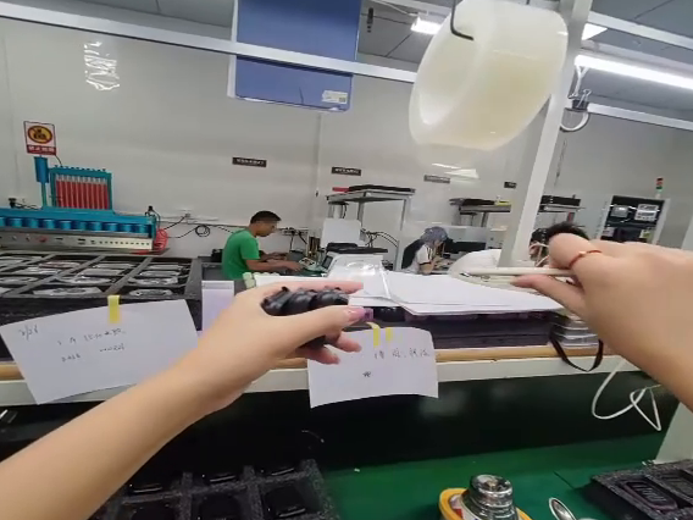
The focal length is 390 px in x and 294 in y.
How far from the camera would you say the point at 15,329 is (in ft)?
0.931

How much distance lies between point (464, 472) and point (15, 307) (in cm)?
60.7

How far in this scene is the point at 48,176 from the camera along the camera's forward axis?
9.071ft

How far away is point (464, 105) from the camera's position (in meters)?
0.275

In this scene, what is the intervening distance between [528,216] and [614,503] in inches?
26.90

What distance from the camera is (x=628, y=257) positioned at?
23.3cm

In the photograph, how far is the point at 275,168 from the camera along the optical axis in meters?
3.338

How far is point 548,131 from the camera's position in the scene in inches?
34.11

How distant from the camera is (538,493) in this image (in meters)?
0.488

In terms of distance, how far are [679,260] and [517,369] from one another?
0.304 meters

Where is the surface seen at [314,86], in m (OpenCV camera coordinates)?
(-0.060, -0.421, 0.756)

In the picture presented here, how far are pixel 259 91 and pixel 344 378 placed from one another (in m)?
0.679

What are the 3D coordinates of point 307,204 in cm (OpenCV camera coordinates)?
(-34.3, -62.9, 342.9)

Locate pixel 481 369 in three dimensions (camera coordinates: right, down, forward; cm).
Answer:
(16.2, 17.6, 46.7)

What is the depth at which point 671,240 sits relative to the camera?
175.65 inches

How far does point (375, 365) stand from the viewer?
0.393m
